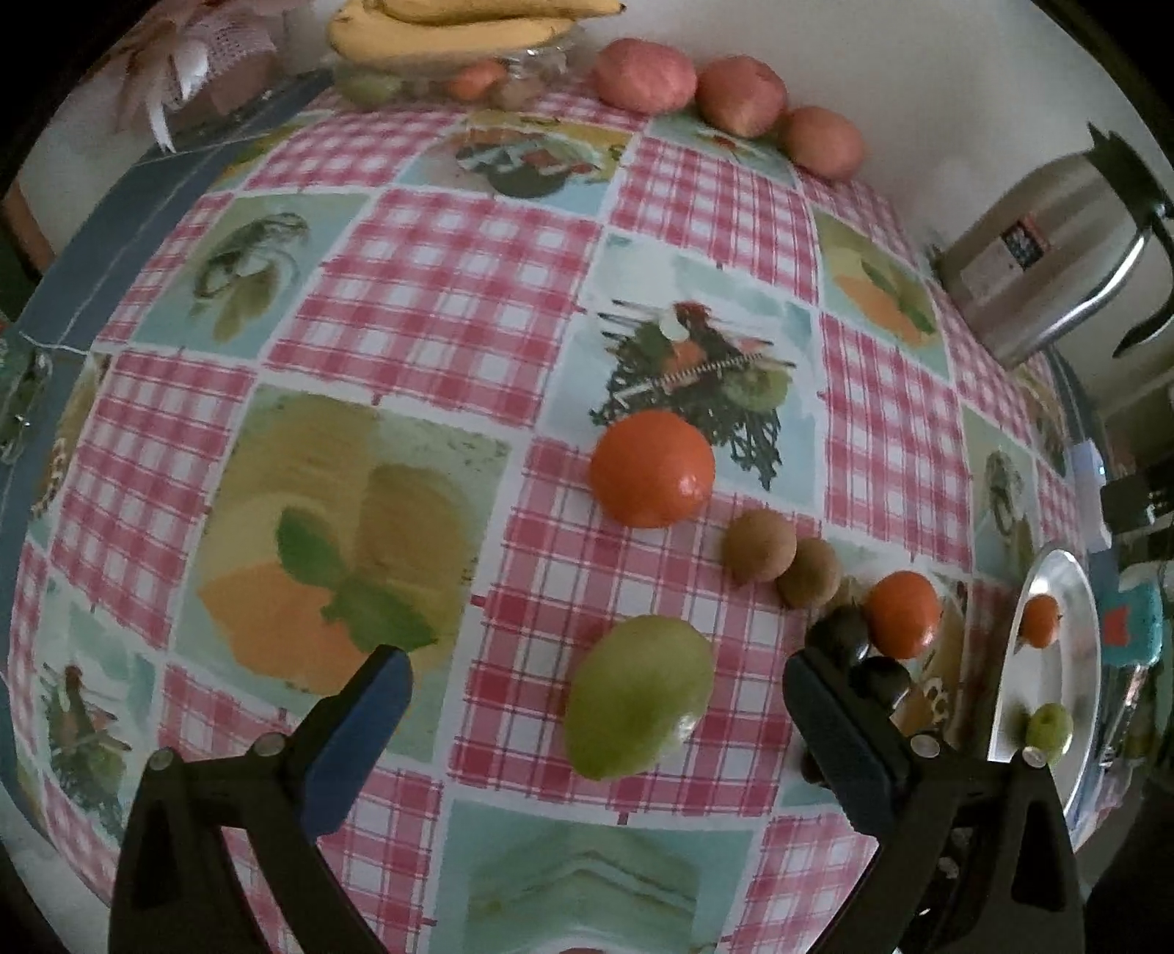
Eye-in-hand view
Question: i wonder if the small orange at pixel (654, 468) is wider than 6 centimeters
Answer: no

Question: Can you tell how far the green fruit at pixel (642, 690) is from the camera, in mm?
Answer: 111 millimeters

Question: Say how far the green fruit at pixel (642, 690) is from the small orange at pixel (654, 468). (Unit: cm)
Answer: 6.2 centimeters

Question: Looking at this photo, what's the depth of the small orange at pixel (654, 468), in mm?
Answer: 128 millimeters

